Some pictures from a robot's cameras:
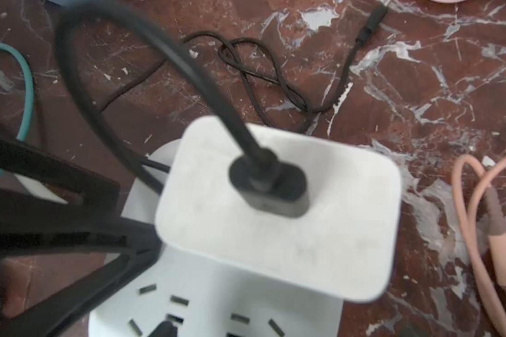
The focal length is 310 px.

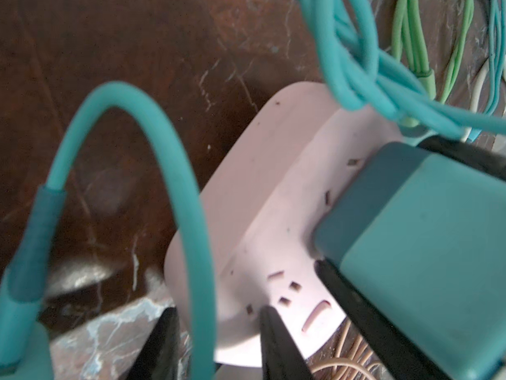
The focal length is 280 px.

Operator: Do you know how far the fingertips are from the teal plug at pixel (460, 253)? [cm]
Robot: Approx. 7.1 centimeters.
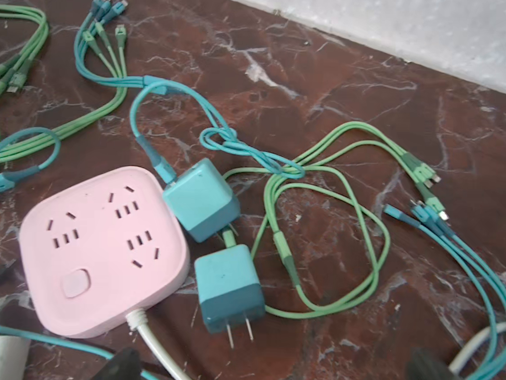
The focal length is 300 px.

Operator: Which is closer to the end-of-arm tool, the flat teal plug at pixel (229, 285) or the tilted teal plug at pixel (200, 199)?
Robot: The flat teal plug.
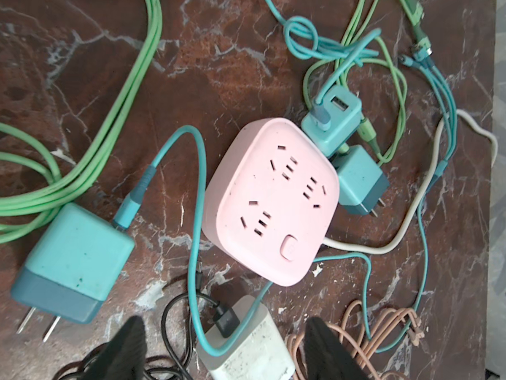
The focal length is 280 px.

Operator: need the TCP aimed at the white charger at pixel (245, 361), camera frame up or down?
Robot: Down.
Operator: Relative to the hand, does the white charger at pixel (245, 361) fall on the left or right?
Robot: Right.
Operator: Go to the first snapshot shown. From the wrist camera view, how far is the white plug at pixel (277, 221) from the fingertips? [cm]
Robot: Approx. 4.4 centimeters.
